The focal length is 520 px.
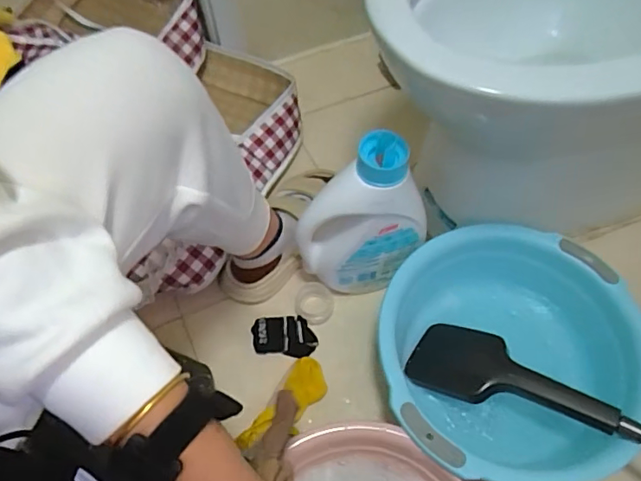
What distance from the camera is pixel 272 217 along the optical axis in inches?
27.36

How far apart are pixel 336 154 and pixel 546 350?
18.12 inches

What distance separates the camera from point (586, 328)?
652 millimetres

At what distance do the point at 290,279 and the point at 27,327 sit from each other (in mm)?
507

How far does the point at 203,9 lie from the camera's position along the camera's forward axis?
36.39 inches

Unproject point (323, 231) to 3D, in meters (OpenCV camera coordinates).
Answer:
(0.003, -0.011, 0.651)

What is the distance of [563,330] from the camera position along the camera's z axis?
66.7cm

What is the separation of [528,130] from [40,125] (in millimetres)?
452

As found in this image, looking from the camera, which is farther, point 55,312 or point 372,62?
point 372,62

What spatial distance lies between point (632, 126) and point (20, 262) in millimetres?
544

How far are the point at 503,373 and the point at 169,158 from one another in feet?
1.471

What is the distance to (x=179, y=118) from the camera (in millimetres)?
389

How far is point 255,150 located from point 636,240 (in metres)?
0.613

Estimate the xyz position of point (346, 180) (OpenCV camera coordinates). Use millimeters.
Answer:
(30, -69, 598)

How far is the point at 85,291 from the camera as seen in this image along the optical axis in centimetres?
29.2

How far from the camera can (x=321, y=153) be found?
0.905 metres

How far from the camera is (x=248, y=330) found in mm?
729

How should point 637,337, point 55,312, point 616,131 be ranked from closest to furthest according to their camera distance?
point 55,312, point 616,131, point 637,337

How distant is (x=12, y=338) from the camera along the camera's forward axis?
0.901ft

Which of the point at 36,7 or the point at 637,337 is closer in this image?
the point at 637,337

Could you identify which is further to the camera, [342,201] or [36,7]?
[36,7]

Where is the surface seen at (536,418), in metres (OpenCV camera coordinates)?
(0.270, 0.222, 0.637)

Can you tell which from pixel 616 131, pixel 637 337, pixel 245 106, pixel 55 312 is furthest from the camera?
pixel 245 106
